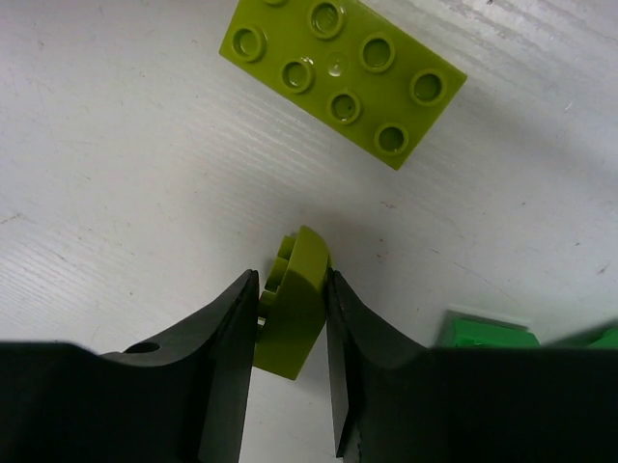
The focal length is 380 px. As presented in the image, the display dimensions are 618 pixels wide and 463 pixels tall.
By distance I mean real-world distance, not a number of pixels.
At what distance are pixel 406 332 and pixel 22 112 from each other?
0.18 m

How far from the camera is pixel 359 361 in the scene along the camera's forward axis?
6.4cm

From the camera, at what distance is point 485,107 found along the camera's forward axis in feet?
0.38

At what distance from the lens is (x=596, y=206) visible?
12.1cm

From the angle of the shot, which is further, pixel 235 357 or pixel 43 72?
pixel 43 72

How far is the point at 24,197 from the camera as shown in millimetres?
173

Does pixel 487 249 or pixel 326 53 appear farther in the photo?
pixel 487 249

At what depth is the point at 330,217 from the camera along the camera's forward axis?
0.14m

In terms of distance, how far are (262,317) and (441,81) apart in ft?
0.30

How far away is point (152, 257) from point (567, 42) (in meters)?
0.17

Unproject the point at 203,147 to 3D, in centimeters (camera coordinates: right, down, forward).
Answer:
(-4.0, -3.4, 14.2)

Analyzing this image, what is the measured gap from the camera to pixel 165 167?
0.15 m

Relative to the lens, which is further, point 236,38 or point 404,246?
point 404,246

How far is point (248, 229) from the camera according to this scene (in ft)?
0.50

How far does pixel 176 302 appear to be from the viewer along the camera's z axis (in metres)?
0.18

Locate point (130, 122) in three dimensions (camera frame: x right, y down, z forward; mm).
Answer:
(-69, -44, 144)

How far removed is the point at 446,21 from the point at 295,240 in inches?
3.30
